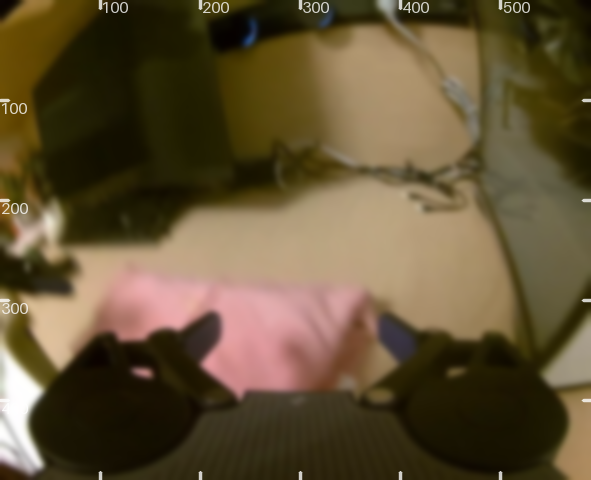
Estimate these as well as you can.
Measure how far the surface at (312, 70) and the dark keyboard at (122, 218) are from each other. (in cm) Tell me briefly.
Roughly 47.9 cm in a straight line.
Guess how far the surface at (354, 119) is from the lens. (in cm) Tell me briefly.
45.7 cm or so.
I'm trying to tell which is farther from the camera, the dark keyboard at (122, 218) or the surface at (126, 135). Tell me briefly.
The dark keyboard at (122, 218) is the more distant one.
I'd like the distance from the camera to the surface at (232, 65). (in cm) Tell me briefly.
About 44.4 cm.
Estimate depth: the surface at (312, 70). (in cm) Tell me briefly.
About 42.0 cm.
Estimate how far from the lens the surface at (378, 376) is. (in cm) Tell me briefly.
Estimated at 21.5 cm.
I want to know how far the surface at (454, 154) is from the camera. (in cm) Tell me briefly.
42.8 cm.
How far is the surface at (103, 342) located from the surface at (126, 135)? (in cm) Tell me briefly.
Around 45.5 cm, point to point.
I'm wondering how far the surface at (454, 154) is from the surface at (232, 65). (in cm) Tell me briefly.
Just about 46.9 cm.
